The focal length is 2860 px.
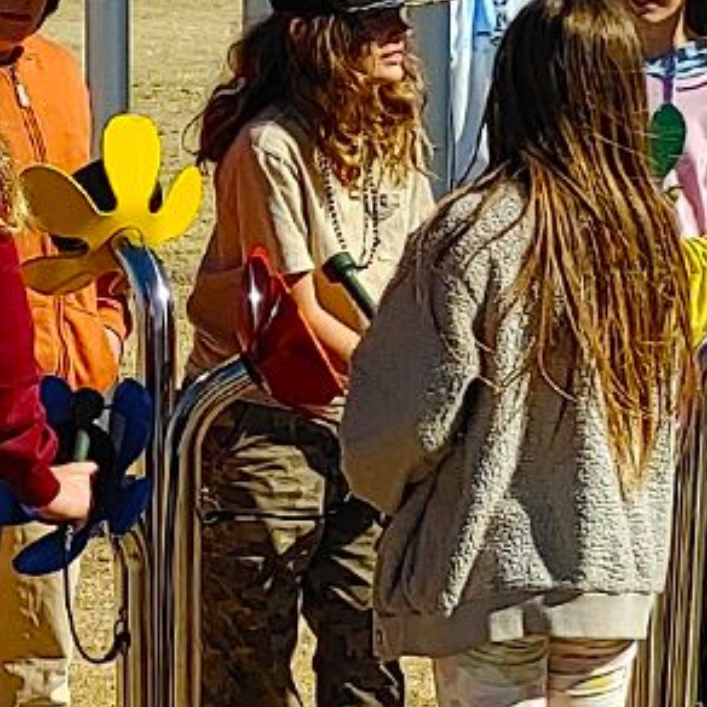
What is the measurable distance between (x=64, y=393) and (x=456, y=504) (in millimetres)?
591

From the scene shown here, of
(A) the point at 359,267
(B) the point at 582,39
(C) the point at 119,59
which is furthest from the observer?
(C) the point at 119,59

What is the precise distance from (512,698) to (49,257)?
942 mm

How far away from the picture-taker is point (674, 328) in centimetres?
413

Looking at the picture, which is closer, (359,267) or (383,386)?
(383,386)

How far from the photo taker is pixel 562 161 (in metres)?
4.02

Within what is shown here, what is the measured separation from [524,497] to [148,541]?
58 cm

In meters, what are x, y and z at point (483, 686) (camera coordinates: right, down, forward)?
(0.18, 0.48, 4.09)

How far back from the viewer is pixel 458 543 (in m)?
4.03

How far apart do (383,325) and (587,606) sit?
494mm

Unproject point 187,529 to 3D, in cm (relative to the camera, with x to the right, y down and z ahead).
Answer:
(-25, 26, 427)

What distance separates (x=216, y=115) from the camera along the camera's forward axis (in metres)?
5.08

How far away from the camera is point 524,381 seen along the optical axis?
3.99 meters

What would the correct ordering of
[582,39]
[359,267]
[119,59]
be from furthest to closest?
[119,59] → [359,267] → [582,39]

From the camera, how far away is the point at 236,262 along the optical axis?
5.00 meters

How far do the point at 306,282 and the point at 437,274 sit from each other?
850 mm

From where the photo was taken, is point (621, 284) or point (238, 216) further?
point (238, 216)

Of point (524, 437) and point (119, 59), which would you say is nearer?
point (524, 437)

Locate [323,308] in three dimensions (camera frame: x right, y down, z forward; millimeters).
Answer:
(-51, -75, 4804)

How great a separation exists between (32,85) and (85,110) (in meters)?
0.16

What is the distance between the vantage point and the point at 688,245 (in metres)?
4.63

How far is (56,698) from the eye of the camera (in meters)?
5.22

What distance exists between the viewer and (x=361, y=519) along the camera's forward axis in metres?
5.25
